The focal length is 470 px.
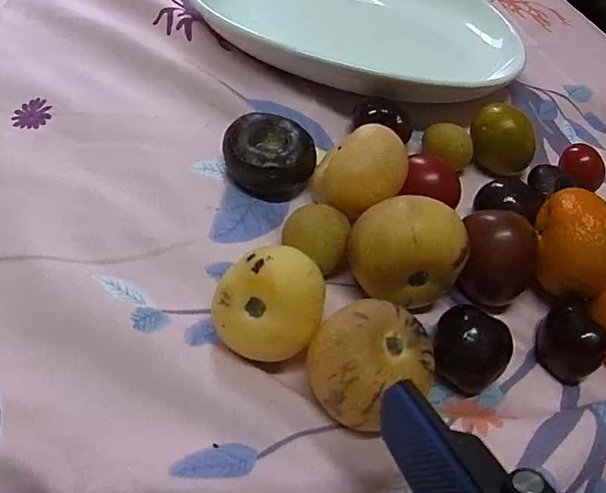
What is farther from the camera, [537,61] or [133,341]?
[537,61]

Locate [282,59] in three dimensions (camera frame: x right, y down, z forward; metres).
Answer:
(-0.008, -0.103, 0.246)

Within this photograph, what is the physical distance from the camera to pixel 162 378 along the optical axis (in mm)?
147

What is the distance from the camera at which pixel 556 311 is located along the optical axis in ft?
0.58

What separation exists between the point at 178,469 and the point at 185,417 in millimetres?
19

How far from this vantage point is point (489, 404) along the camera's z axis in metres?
0.16

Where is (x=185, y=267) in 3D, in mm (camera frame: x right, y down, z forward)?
(-46, 8, 179)

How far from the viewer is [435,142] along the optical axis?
0.23 m

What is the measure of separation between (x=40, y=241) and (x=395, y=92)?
19.6cm

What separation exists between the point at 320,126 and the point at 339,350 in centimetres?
14.6

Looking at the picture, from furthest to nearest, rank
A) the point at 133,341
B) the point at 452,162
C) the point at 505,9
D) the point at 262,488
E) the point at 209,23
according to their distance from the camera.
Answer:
the point at 505,9
the point at 209,23
the point at 452,162
the point at 133,341
the point at 262,488

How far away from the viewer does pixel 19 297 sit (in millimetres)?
156

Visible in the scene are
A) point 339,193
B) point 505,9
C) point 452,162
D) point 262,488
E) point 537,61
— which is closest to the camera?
point 262,488

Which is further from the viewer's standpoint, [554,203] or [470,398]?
[554,203]

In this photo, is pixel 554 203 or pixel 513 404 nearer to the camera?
pixel 513 404

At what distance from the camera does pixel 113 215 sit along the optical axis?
0.621 feet

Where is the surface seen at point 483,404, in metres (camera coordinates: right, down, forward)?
(0.071, 0.057, 0.161)

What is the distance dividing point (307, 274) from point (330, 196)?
0.05 metres

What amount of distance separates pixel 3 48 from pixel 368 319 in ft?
1.03

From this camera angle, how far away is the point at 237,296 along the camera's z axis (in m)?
0.14

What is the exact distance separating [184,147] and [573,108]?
29.7 cm

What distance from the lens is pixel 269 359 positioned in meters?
0.15

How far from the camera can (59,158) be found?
0.21m
